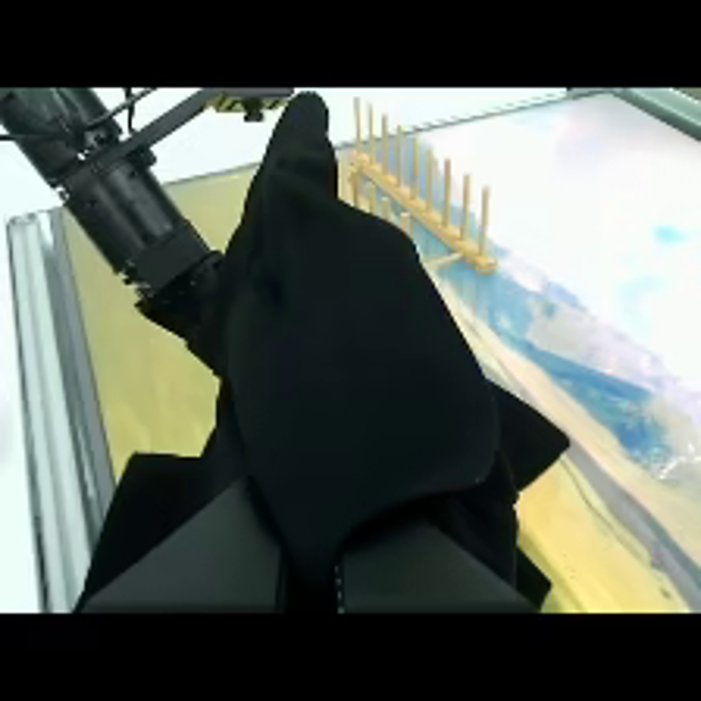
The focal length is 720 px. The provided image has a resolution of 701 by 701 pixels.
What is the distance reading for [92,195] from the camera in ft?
1.637

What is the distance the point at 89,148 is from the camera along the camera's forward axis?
0.498m
